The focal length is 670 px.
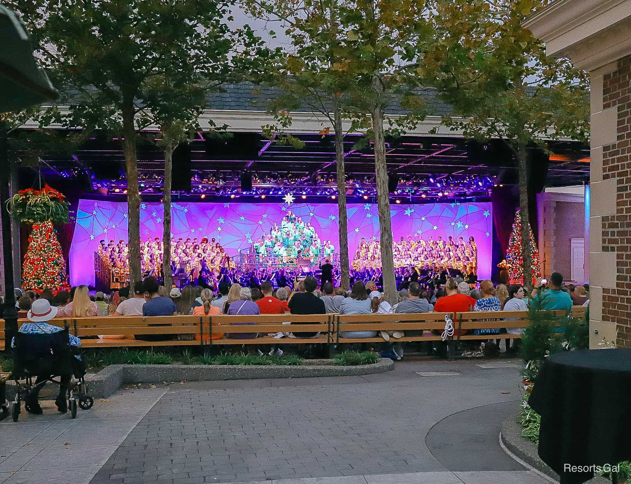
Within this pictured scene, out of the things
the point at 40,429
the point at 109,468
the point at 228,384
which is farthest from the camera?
the point at 228,384

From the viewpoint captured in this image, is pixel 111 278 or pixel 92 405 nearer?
pixel 92 405

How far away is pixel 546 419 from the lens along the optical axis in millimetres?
4055

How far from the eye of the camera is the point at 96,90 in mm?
17906

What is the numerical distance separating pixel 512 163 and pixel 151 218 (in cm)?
1459

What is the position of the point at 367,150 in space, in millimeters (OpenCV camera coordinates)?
(1721, -3026, 22219)

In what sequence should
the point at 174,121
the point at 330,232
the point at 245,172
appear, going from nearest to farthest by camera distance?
the point at 174,121
the point at 245,172
the point at 330,232

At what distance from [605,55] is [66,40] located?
865cm

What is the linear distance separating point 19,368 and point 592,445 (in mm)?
6045

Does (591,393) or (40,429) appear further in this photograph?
(40,429)

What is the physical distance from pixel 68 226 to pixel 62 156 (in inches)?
224

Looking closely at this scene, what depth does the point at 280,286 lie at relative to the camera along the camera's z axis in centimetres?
2759

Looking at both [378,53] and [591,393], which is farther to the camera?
[378,53]

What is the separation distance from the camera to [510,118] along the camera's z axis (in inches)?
642

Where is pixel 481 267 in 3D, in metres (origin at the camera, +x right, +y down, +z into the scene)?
(7.34, 1.11, 29.64)

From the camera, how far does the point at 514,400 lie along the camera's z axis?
823 cm

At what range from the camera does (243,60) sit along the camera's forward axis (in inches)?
526

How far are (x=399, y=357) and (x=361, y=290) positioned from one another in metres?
1.32

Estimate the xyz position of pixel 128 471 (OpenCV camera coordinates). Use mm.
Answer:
(-1542, 1887, 5531)

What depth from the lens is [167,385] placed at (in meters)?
9.53

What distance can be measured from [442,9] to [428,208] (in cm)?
1901

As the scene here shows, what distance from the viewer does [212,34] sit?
42.4ft

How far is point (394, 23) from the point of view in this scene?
34.1ft
